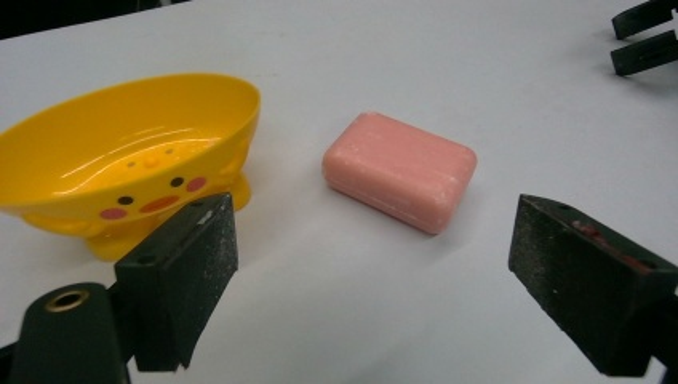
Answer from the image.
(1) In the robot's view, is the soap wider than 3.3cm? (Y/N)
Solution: Y
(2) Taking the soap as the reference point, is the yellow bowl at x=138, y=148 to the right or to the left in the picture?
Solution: left
